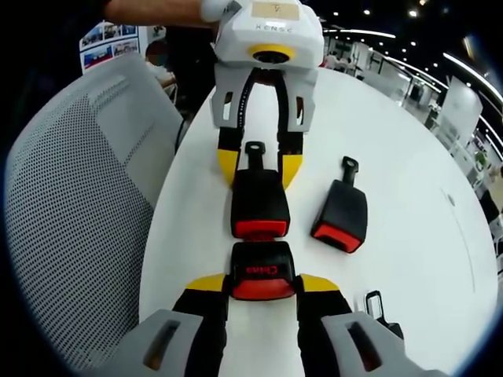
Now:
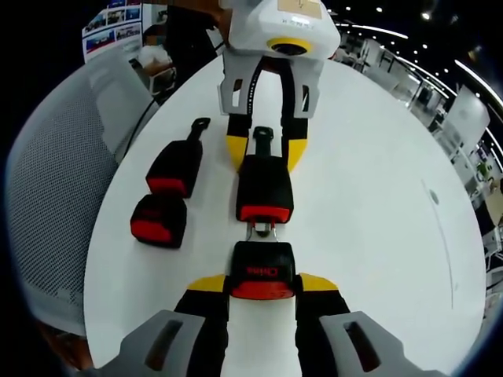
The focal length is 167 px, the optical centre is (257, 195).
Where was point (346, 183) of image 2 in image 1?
[396, 199]
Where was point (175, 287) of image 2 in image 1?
[288, 333]
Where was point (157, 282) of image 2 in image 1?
[264, 335]
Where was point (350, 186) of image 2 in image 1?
[399, 202]
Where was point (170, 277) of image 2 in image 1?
[280, 325]
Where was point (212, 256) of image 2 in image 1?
hidden
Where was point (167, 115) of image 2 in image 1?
[204, 134]
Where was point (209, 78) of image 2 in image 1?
hidden
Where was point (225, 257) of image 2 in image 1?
hidden
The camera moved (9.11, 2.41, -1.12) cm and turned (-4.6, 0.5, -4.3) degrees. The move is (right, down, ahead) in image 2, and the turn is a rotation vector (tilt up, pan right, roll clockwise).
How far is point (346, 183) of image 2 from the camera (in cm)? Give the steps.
Same point in image 1: (396, 199)
Lens distortion: too large to triangulate
Depth by eye ≈ 20.7 cm
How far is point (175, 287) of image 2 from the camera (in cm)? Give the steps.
Same point in image 1: (288, 333)
Lens distortion: too large to triangulate
Depth by eye ≈ 12.2 cm
